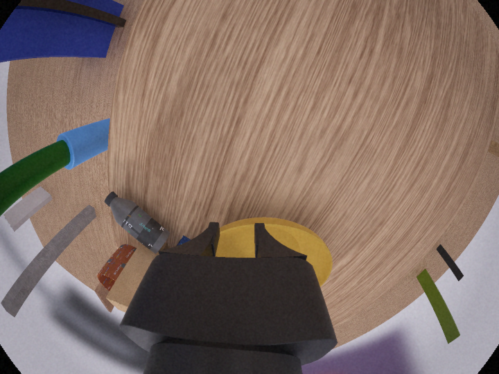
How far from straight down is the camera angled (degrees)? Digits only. 27
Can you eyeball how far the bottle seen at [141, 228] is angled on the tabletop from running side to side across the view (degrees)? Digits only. 44
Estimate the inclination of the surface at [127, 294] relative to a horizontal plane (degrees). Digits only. 90
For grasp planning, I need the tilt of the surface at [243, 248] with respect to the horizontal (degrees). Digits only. 0
